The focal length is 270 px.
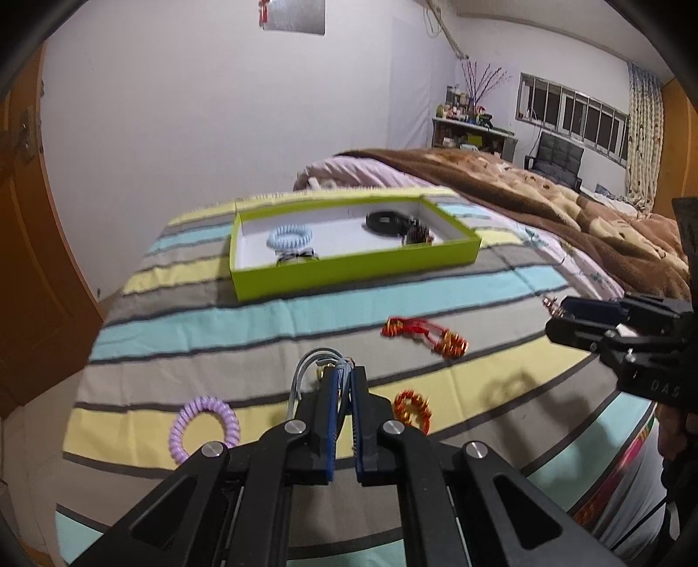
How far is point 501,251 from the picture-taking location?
1.070 ft

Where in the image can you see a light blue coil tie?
(289, 238)

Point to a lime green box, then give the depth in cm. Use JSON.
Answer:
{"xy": [349, 266], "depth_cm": 25.2}

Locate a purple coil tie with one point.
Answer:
(203, 428)

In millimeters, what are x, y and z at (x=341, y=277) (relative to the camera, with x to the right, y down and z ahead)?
(-5, -26, 259)

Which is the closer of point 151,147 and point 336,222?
point 336,222

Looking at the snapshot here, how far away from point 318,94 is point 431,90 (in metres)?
1.30

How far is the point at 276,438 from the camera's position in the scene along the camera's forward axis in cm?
7.0

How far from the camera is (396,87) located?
4.902 feet

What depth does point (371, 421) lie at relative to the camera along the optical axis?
81 mm

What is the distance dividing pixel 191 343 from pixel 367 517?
0.620ft

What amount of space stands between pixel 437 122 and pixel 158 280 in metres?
2.64

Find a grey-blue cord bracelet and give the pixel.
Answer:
(302,367)

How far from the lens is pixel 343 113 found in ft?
4.48

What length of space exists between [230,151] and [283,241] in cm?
110.7

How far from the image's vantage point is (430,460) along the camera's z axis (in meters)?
0.06

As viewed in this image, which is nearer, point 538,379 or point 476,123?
point 538,379

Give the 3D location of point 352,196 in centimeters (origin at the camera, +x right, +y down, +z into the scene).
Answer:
(1.0, -19.6, 46.1)

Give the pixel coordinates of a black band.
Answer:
(386,220)

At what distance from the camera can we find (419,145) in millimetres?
2020

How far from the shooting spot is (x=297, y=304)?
242 millimetres
